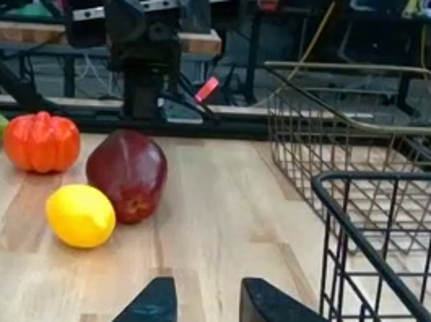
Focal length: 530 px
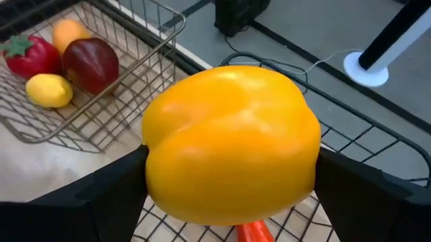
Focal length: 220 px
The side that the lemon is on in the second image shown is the left.
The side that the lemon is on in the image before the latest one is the left.
